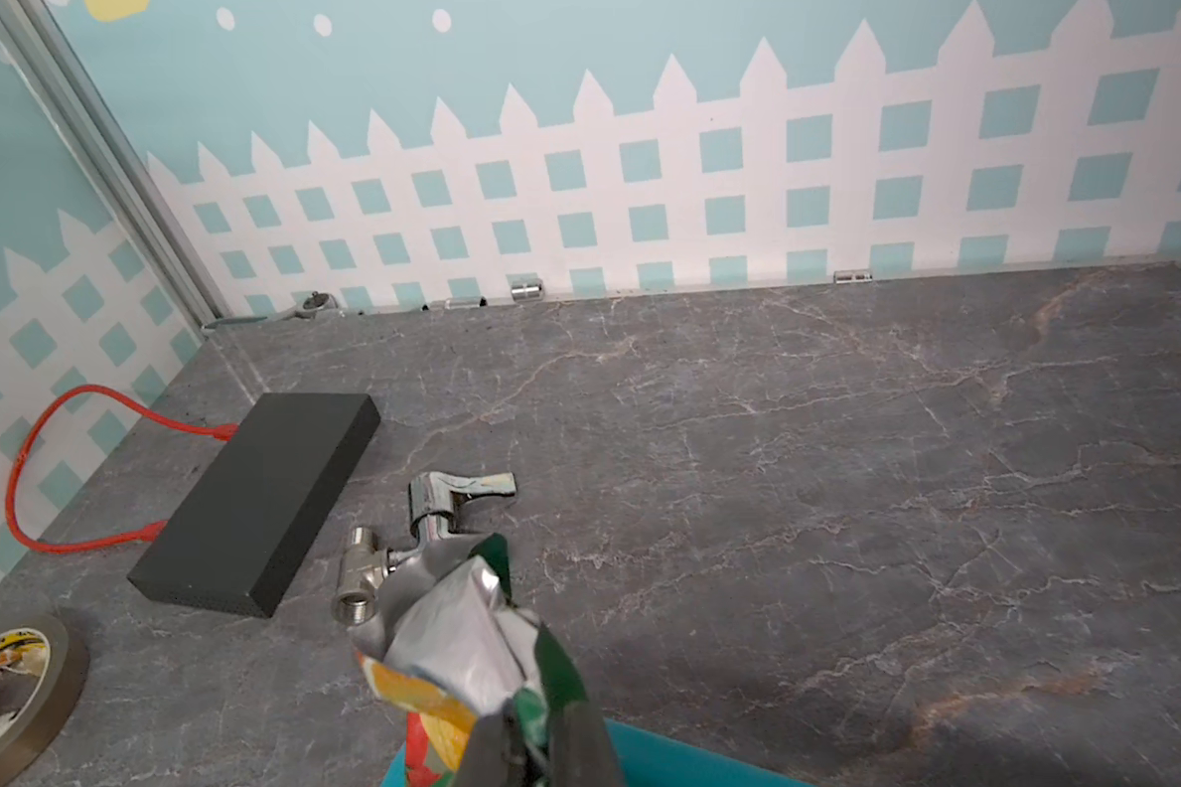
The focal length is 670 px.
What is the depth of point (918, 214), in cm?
48.9
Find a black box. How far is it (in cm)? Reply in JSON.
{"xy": [221, 560], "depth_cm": 40.8}
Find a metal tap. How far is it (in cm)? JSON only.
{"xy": [440, 490], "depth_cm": 40.6}
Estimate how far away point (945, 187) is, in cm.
47.4
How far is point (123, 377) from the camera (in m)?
0.64
